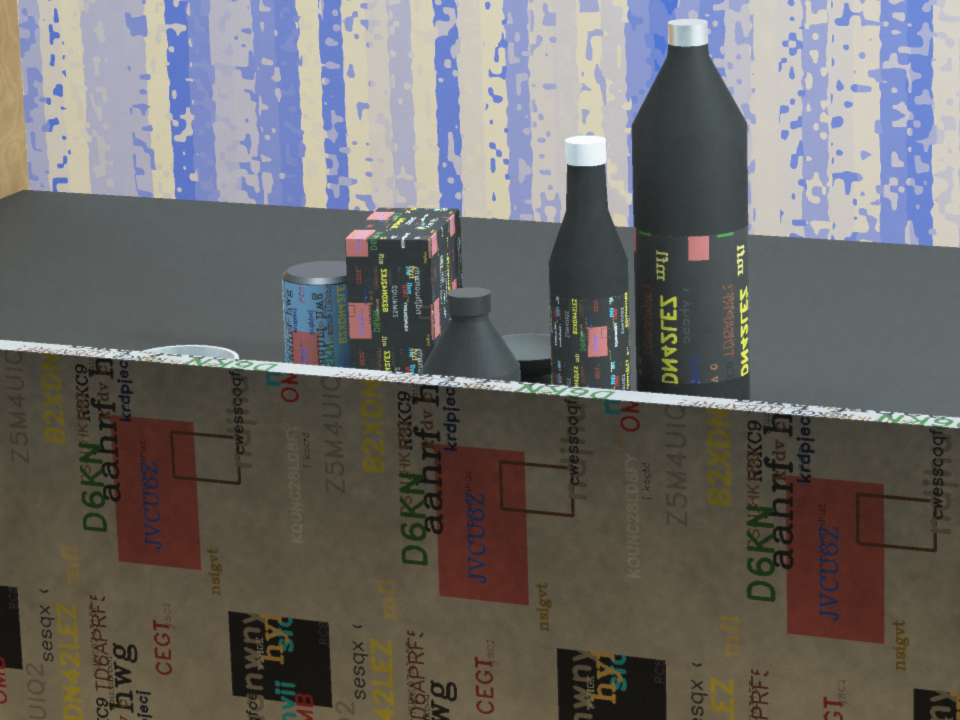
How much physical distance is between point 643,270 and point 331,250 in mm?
707

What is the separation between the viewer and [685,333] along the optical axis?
263.0 centimetres

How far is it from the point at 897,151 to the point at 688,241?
2.376 metres

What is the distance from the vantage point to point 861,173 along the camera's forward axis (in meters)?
4.970

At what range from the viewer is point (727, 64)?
502.3 cm

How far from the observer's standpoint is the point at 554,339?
8.600 feet

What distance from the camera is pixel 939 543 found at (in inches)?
75.83

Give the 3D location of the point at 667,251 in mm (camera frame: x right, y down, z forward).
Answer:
(142, -82, 2618)

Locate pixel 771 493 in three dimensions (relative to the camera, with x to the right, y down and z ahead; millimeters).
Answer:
(165, 76, 1959)

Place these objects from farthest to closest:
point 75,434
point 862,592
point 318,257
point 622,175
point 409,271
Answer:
point 622,175
point 318,257
point 409,271
point 75,434
point 862,592

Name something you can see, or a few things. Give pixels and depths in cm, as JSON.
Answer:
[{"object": "bottle", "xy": [589, 280], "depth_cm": 259.1}]

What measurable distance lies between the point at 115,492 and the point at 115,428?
4.1 centimetres

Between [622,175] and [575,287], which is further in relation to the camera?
[622,175]

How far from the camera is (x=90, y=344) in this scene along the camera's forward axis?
9.757 feet

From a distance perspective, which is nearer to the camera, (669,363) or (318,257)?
(669,363)

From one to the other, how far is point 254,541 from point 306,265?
62.8 cm

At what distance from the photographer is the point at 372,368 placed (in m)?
2.611

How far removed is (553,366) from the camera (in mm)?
2630
